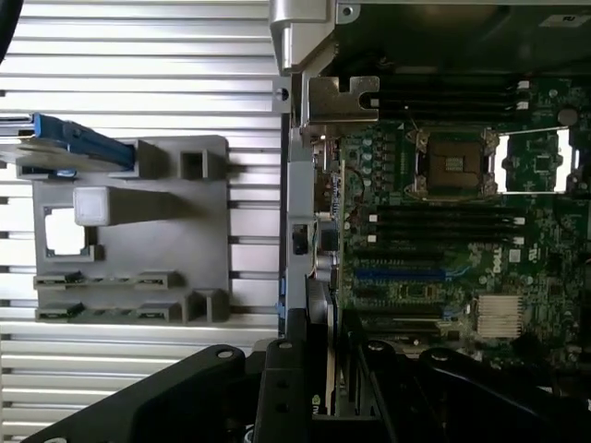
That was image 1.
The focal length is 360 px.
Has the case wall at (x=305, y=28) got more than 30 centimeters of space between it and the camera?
no
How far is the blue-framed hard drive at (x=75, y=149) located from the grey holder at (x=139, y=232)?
14.7 centimeters
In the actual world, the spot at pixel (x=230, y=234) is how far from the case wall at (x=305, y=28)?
23.7 centimeters
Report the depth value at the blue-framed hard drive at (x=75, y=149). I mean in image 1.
26.9 centimeters
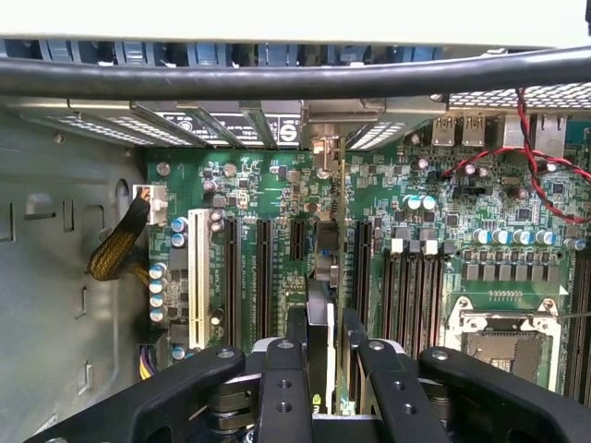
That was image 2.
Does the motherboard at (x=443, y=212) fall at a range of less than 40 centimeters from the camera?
yes
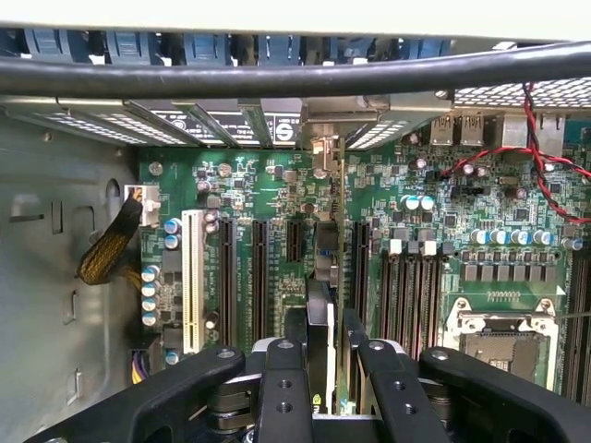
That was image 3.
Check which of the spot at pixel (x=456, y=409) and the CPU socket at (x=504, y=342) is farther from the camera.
the CPU socket at (x=504, y=342)
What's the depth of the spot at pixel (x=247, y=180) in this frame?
22.3 centimeters
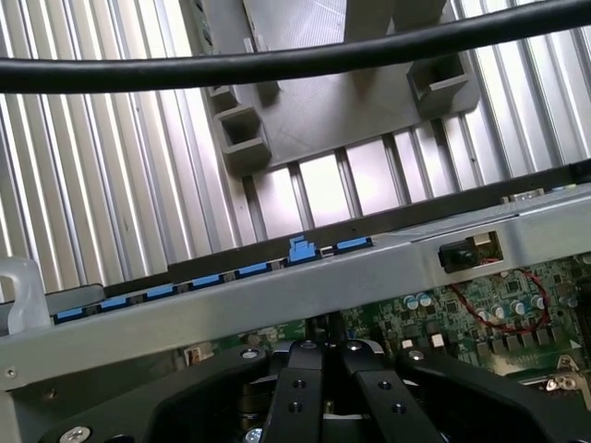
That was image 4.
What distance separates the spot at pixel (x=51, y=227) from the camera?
31.3 centimeters
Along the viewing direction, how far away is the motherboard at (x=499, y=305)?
25.8 centimeters
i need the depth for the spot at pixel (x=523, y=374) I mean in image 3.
23.5 centimeters
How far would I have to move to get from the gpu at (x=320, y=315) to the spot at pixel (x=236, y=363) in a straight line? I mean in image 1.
5.0 centimeters
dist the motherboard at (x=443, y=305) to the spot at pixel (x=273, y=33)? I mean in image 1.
30.6 centimeters
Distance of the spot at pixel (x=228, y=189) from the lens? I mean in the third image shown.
22.3 centimeters
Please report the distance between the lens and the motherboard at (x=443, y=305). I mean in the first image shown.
38.1 centimeters
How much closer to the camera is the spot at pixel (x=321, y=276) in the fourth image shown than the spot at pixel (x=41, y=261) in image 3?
2.6 centimeters
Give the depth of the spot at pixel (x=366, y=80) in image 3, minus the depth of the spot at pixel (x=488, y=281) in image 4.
-18.1 centimeters
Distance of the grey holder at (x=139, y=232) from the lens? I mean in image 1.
40.1 centimeters
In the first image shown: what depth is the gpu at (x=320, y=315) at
14.3 centimeters
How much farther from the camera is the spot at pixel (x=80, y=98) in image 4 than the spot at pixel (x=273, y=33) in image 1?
7.1 centimeters
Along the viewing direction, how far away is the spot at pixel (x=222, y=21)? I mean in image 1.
39.5 centimeters
